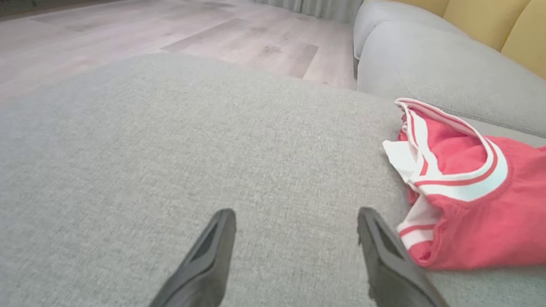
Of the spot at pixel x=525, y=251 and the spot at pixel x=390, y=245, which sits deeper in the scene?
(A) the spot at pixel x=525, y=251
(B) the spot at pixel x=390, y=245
A

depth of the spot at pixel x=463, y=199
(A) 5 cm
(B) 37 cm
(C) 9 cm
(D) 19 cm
D

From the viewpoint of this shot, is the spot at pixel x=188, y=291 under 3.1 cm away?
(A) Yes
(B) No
B

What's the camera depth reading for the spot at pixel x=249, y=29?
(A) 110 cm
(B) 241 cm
B

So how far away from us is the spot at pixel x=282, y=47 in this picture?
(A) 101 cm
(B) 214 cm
B

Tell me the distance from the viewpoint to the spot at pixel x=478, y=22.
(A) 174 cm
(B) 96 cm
A

